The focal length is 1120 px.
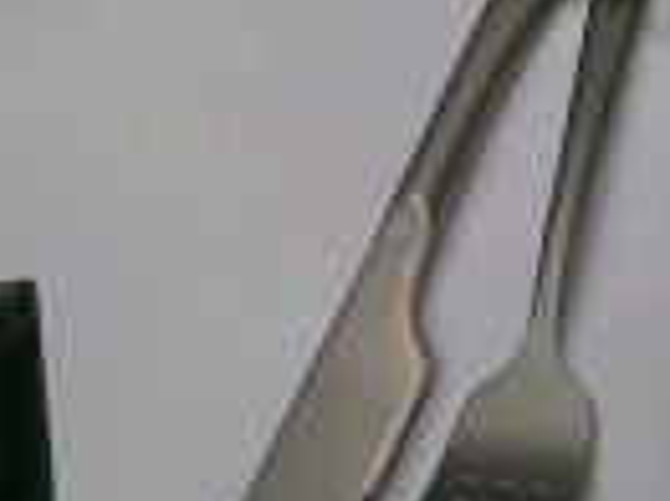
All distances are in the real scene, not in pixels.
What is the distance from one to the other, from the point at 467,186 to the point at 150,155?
3.06 inches

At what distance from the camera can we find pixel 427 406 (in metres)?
0.187

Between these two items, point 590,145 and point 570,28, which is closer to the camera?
point 590,145

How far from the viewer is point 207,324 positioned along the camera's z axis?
0.706ft

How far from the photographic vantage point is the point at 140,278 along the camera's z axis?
0.230 m

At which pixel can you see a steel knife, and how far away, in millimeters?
(309, 447), 188 millimeters

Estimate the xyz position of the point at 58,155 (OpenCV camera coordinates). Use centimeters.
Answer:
(-6.3, -2.2, 26.9)

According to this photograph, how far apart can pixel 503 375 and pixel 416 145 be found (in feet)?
0.217

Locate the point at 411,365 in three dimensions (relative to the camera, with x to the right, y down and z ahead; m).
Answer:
(0.014, 0.020, 0.193)

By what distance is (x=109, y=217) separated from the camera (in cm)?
24.7

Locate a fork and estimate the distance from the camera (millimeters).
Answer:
(544, 391), 181 millimeters

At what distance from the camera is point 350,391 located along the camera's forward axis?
193mm

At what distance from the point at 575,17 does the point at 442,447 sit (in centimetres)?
11.6

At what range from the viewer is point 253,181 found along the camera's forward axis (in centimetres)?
24.2

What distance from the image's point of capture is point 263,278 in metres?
0.220

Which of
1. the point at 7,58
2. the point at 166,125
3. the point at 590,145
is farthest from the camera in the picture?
the point at 7,58

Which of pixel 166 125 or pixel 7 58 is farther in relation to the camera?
pixel 7 58

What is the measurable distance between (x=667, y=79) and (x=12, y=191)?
149mm

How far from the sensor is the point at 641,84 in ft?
0.749
